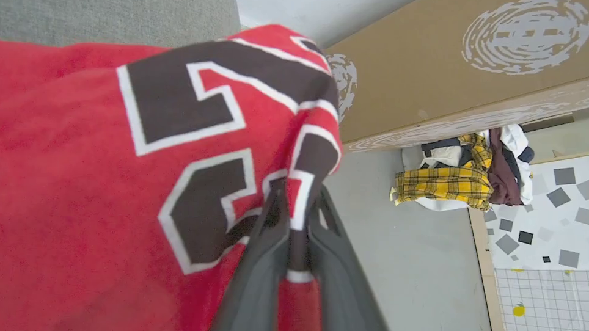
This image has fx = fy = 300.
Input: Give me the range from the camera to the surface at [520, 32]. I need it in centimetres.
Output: 47.0
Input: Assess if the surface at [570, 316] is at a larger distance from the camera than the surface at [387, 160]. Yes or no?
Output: yes
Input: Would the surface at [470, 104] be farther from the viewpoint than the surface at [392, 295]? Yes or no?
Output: no
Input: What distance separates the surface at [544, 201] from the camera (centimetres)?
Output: 131.3
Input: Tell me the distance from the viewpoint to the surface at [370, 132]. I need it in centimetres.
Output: 67.9
